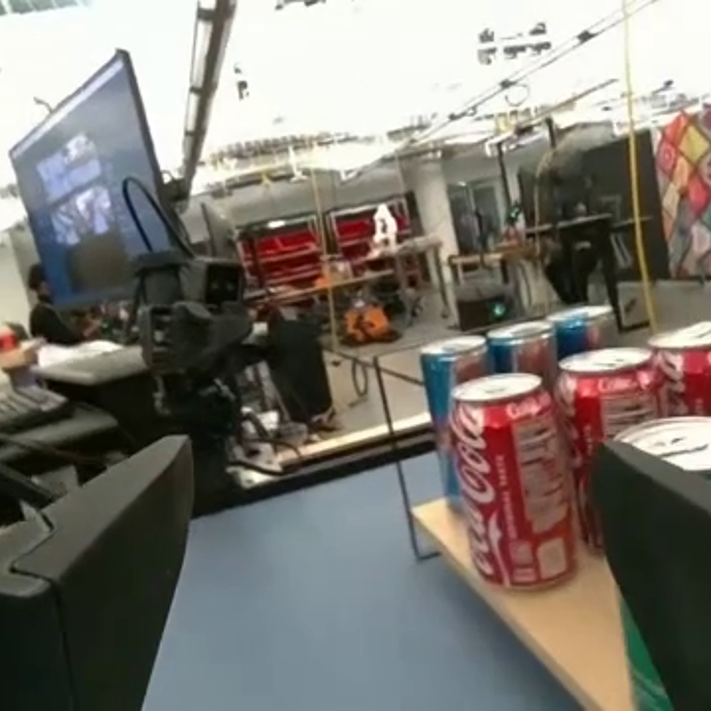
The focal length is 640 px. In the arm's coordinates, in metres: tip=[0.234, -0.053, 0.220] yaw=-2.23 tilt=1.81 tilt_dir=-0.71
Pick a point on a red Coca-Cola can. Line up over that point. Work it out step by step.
Red Coca-Cola can: at (504, 425)
Where the gripper would land: below the image
Offset right in the image ~ 0.069 m
Offset up in the image ~ 0.257 m
Image right, in the arm's axes = (cos(yaw), sin(yaw)) = (cos(-2.23), sin(-2.23)) = (-0.612, -0.790)
Image up, in the arm's axes = (-sin(yaw), cos(yaw)) = (0.790, -0.612)
Move = offset right * image right + offset up * image up = 0.069 * (-0.612, -0.790) + 0.257 * (0.790, -0.612) = (0.161, -0.212) m
New position = tip + move = (0.234, -0.053) + (0.161, -0.212) = (0.395, -0.265) m
Length of the move = sqrt(0.161**2 + (-0.212)**2) = 0.266 m
Lined up already (within 0.02 m)? 0.266 >= 0.02, so no
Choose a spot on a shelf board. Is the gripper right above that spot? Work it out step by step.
Shelf board: at (561, 619)
Where the gripper would land: below the image
Offset right in the image ~ 0.075 m
Offset up in the image ~ 0.229 m
Image right, in the arm's axes = (cos(yaw), sin(yaw)) = (cos(-2.23), sin(-2.23)) = (-0.612, -0.790)
Image up, in the arm's axes = (-sin(yaw), cos(yaw)) = (0.790, -0.612)
Move = offset right * image right + offset up * image up = 0.075 * (-0.612, -0.790) + 0.229 * (0.790, -0.612) = (0.135, -0.199) m
New position = tip + move = (0.234, -0.053) + (0.135, -0.199) = (0.369, -0.252) m
Length of the move = sqrt(0.135**2 + (-0.199)**2) = 0.240 m
Lined up (within 0.02 m)? 0.240 >= 0.02, so no
